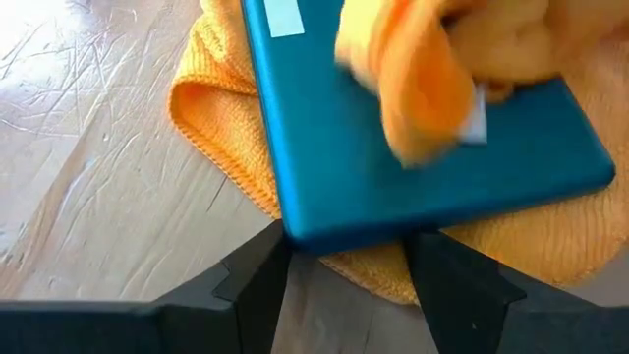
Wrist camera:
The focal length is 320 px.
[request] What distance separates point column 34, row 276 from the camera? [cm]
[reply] Roughly 10.9 centimetres.
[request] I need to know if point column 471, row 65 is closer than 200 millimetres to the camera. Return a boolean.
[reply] true
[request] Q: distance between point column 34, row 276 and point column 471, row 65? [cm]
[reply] It's about 16.2 centimetres.
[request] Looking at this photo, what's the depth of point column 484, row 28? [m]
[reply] 0.095 metres.
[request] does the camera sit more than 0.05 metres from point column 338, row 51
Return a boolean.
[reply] true
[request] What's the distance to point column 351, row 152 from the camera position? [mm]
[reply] I'd say 98 millimetres.
